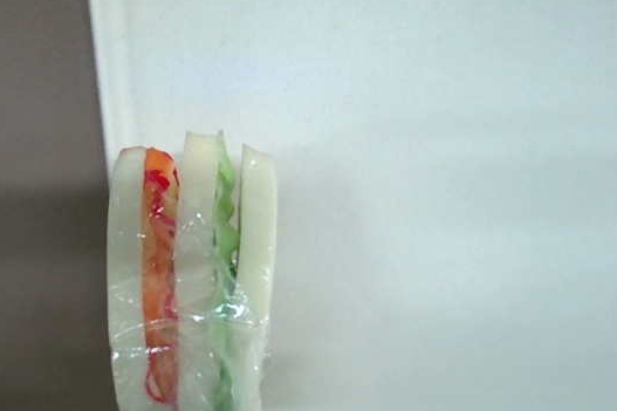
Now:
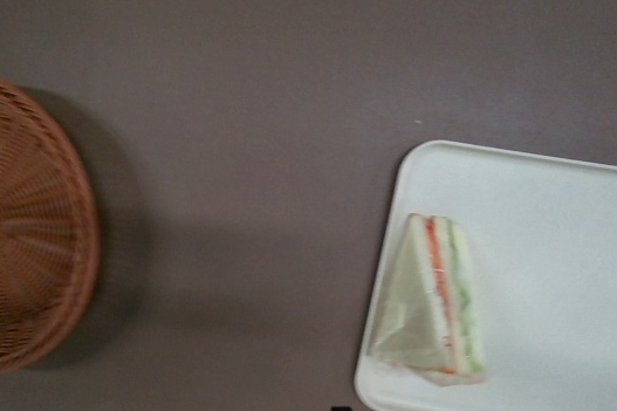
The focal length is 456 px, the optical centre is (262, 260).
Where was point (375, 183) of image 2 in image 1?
[64, 44]
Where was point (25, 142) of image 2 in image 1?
out of view
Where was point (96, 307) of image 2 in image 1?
out of view
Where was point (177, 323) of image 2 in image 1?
out of view
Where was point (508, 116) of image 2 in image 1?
out of view
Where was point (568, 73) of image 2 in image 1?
out of view
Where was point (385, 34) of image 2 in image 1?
out of view
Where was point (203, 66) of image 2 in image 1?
out of view
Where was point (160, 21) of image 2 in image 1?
out of view
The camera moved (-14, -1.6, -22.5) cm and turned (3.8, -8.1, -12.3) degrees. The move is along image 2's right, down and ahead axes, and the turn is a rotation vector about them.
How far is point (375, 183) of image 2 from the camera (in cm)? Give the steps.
In image 1: (64, 44)
Lens distortion: small
Corrected for the turn = (64, 44) rotated by (-3.8, 8.1, 12.3) degrees = (184, 60)
Disparity in x = 184 - 375 = -191 px
Pixels from centre = 184 - 262 = -78 px
Depth = (focal length * move right - pixels from centre * move ahead) / disparity = (456 * (-14) - (-78) * (-22.5)) / (-191) = (-6384 - 1755) / (-191) = -8139 / (-191) = 42.6 cm
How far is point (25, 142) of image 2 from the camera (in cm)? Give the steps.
In image 1: out of view, so can't triangulate
Depth ~ 44.3 cm
